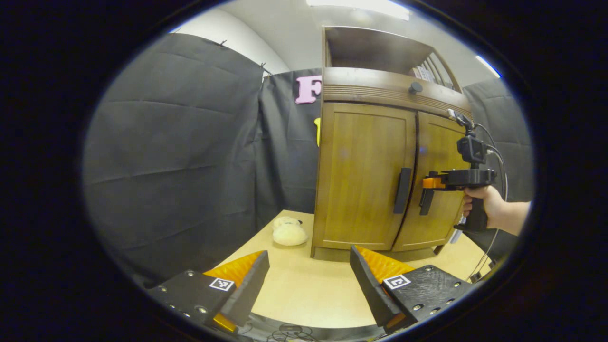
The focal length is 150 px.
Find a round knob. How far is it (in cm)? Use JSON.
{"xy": [415, 87], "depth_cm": 28.6}
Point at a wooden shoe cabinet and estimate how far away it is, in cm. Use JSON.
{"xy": [380, 95], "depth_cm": 35.9}
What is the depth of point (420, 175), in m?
0.37
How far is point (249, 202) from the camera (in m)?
1.16
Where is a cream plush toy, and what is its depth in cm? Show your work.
Location: (289, 233)
Endpoints: (272, 231), (305, 231)
Span in the image = 305 - 272 = 33 px
Actual span ≈ 14.3 cm
Distance from the camera = focal length · actual span / span in the image = 150 · 14.3 / 33 = 65.0 cm
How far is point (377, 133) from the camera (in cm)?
38.8
